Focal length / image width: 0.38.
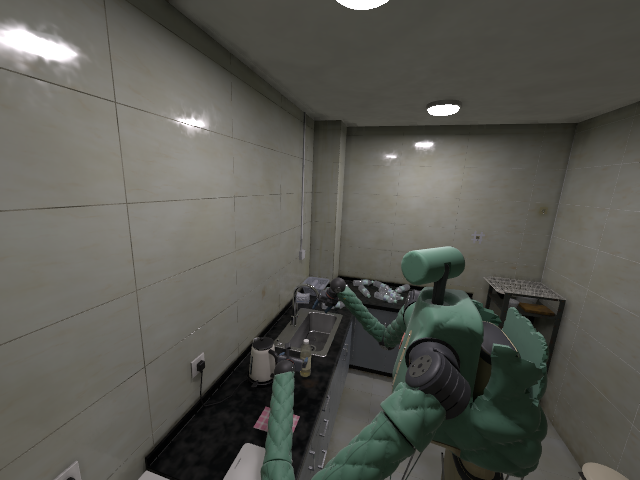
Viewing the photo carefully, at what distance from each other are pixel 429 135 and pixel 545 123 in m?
0.952

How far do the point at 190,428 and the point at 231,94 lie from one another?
62.32 inches

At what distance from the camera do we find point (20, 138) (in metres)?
0.599

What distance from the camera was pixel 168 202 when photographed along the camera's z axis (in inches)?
39.69

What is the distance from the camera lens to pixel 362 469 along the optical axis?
63.3 cm

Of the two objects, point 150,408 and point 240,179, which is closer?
point 150,408

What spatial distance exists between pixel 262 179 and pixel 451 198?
1.937 meters

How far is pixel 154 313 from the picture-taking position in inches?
39.16

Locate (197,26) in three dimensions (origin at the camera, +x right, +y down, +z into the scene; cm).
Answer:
(-49.4, -86.1, 106.3)

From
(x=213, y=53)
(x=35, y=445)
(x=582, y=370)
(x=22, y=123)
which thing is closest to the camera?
(x=22, y=123)

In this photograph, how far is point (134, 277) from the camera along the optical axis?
2.959 ft

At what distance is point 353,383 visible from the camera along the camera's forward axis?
2.579 m

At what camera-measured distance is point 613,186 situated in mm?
1827

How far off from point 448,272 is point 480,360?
0.940 feet

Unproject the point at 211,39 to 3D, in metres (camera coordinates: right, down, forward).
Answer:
(-0.471, -0.871, 1.144)

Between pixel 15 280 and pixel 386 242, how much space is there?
2.706 m

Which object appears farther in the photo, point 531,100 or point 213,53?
point 531,100

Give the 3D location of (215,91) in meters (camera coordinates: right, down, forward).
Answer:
(-0.476, -0.676, 1.199)

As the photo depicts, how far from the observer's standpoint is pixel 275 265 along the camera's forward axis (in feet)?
6.624

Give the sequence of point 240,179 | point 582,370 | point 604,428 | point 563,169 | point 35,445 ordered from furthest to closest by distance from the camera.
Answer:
point 563,169
point 582,370
point 604,428
point 240,179
point 35,445

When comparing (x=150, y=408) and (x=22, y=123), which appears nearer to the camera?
(x=22, y=123)

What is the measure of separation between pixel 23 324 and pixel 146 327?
1.183 ft

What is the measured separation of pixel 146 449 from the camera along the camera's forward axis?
1019mm
